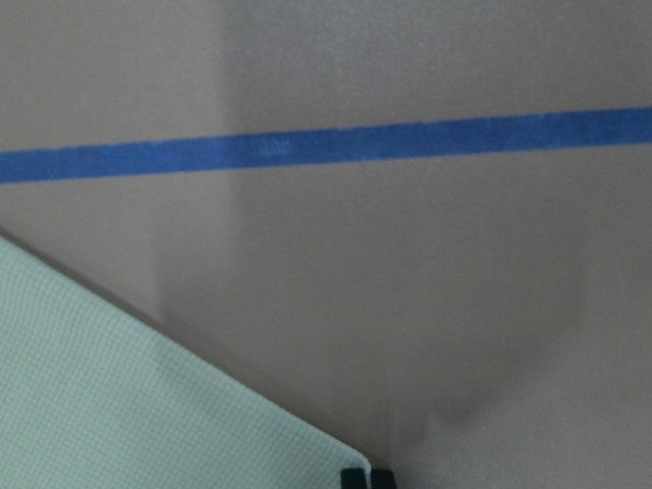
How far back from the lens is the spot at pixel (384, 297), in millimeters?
about 146mm
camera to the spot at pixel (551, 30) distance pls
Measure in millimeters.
about 131mm
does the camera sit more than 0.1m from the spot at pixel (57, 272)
yep
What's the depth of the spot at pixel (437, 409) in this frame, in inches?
about 5.9in
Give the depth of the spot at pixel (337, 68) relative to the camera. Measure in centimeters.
about 13.7cm
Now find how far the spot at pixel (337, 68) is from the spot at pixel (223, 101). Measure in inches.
about 1.4in
